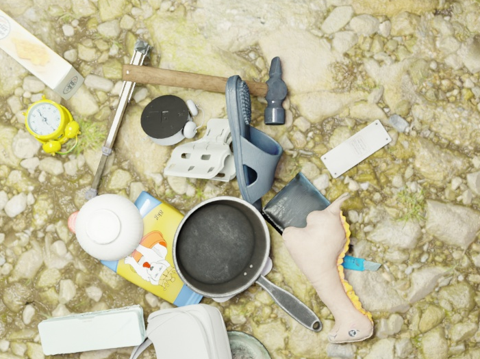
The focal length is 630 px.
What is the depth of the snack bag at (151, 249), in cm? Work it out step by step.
Edge pixels: (103, 261), (183, 305)
Physical size ~ 17.3 cm
Size in the image = sqrt((183 - 103)**2 + (305 - 261)**2) = 91 px
Depth = focal length * physical size / size in the image = 630 * 17.3 / 91 = 119.8 cm
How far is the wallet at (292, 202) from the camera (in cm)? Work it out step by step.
Edge pixels: (273, 227), (315, 187)
Physical size ~ 11.3 cm
Size in the image = sqrt((315 - 273)**2 + (227 - 187)**2) = 58 px
Depth = focal length * physical size / size in the image = 630 * 11.3 / 58 = 122.7 cm
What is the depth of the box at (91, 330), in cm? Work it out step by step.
Edge pixels: (40, 339), (145, 324)
Physical size ~ 19.8 cm
Size in the image = sqrt((145 - 40)**2 + (339 - 324)**2) = 106 px
Depth = focal length * physical size / size in the image = 630 * 19.8 / 106 = 117.7 cm
